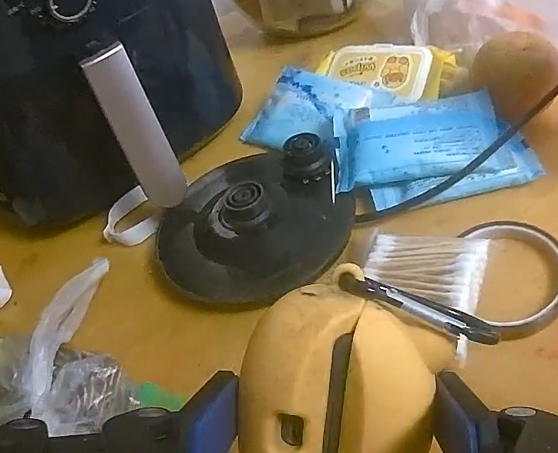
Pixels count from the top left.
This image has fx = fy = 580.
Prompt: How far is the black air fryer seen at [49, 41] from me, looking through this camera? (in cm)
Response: 36 centimetres.

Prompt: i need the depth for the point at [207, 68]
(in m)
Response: 0.46 metres.

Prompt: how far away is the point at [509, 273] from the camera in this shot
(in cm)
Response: 32 centimetres.

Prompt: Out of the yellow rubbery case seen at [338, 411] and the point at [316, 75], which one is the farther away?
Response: The point at [316, 75].

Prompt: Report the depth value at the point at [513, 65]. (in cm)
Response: 39 centimetres.

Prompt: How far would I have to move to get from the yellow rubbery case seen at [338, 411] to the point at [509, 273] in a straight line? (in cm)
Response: 24 centimetres.

